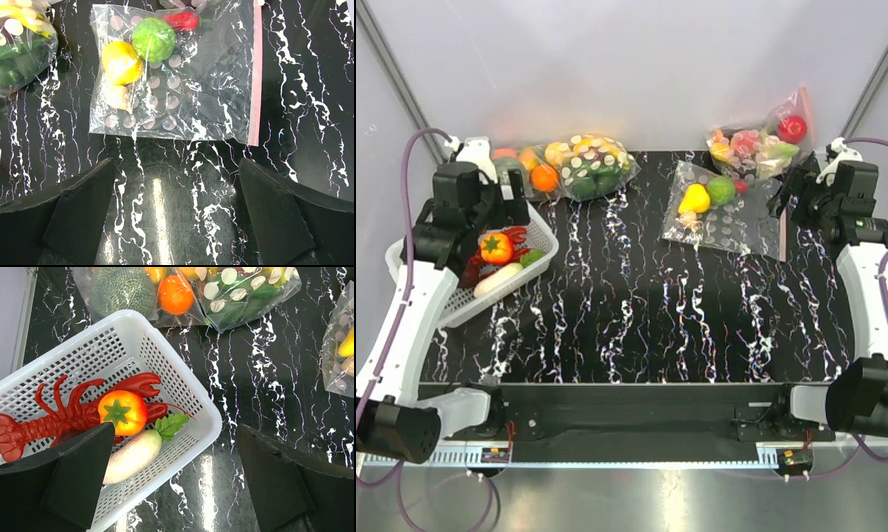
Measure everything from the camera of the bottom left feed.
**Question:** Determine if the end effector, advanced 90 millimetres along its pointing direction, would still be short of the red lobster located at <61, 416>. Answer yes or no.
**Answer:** Yes

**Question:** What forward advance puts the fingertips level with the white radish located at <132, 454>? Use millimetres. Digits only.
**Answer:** 80

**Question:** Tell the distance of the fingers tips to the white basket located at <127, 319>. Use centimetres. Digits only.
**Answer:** 27.2

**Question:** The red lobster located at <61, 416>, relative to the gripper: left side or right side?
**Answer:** left

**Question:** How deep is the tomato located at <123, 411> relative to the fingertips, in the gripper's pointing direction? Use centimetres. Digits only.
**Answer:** 12.1

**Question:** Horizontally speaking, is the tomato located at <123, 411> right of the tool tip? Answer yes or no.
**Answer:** No

